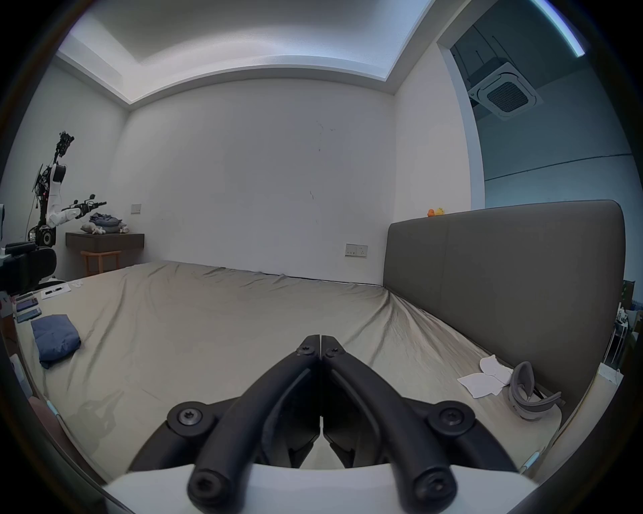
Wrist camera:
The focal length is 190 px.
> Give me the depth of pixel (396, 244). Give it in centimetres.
It's 129.7 centimetres away.
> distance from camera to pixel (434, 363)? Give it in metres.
Somewhere near 0.436 metres.
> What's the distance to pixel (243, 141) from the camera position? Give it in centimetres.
132.1 centimetres or so.
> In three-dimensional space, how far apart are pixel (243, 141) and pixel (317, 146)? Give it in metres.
That's roughly 0.629 metres.
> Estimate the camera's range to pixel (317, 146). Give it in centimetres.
It's roughly 137.8 centimetres from the lens.
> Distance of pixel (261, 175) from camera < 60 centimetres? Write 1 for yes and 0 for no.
0
